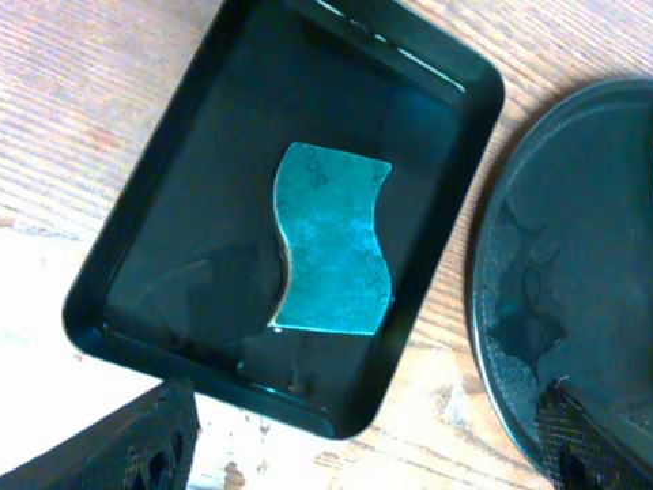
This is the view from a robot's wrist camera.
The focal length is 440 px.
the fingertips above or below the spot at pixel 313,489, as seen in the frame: above
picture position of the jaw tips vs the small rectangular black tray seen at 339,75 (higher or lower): lower
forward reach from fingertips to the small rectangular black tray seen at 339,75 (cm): 26
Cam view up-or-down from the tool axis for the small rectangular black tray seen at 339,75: up
